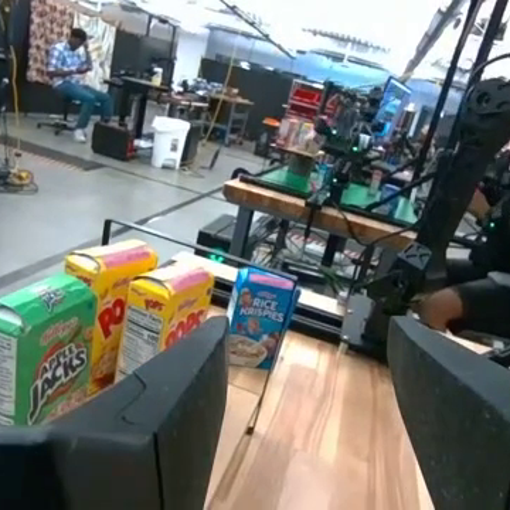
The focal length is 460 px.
Which way should the camera pan to bring the green cereal box at pixel (30, 352) to the middle of the frame: left or right?
A. left B. right
A. left
Which side of the frame should the arm head for if it wants to avoid the yellow cereal box at pixel (105, 267): right or left?
A. left B. right
B. right
On which side should I place a label so it sits over the yellow cereal box at pixel (105, 267), right or left?
A. right B. left
B. left
